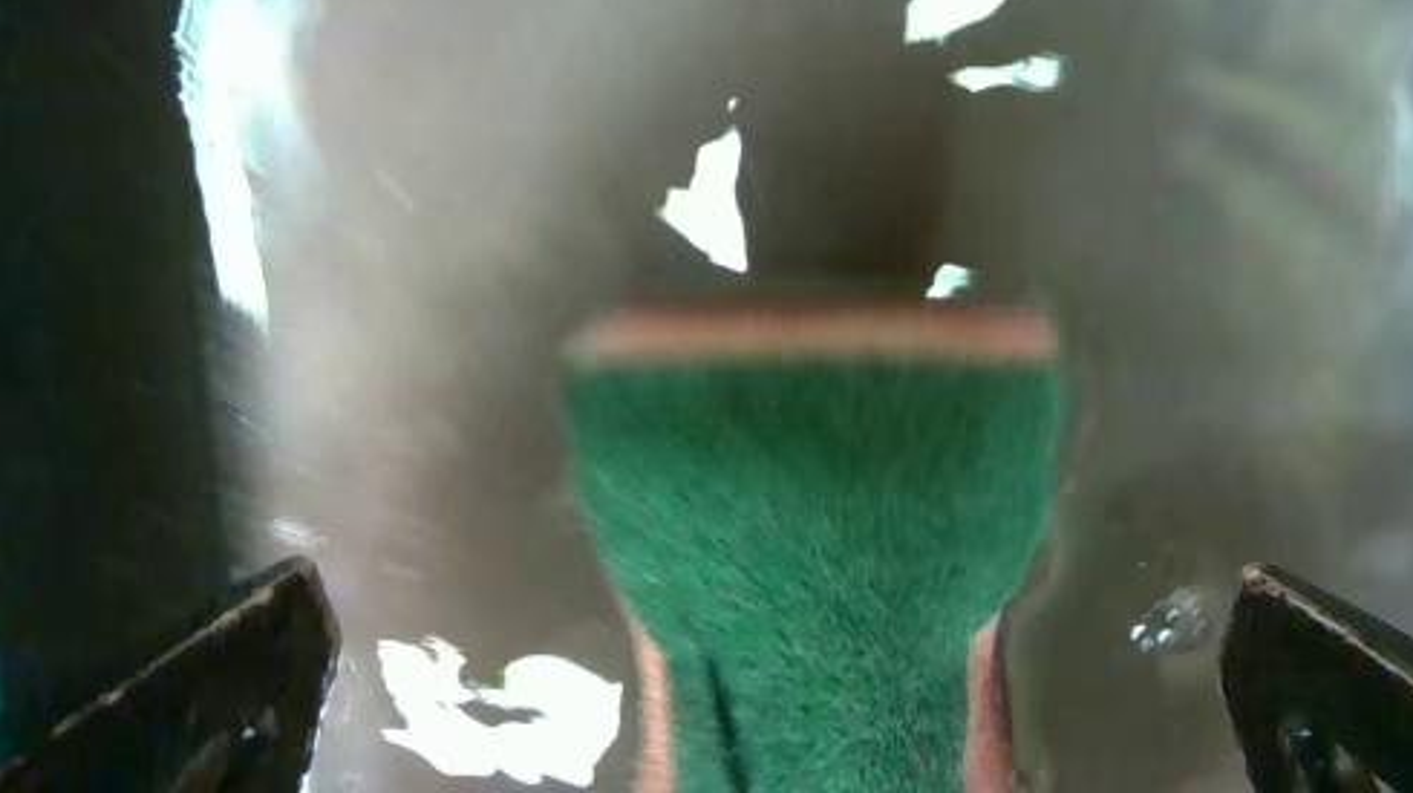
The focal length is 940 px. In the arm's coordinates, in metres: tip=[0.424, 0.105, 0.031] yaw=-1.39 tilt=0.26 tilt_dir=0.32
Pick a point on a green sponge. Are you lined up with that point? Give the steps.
Green sponge: at (817, 448)
Where the gripper would land: (774, 578)
Gap right in the image ≈ 0.005 m
Gap up in the image ≈ 0.014 m
Image right, in the arm's axes = (cos(yaw), sin(yaw)) = (cos(-1.39), sin(-1.39)) = (0.180, -0.984)
Image up, in the arm's axes = (-sin(yaw), cos(yaw)) = (0.984, 0.180)
Move = gap right × image right + gap up × image up = 0.005 × (0.180, -0.984) + 0.014 × (0.984, 0.180) = (0.015, -0.002) m
New position = tip + move = (0.424, 0.105) + (0.015, -0.002) = (0.439, 0.103) m
Length of the move = √(0.015² + (-0.002)²) = 0.015 m
Lined up (within 0.02 m)? 0.015 < 0.02, so yes
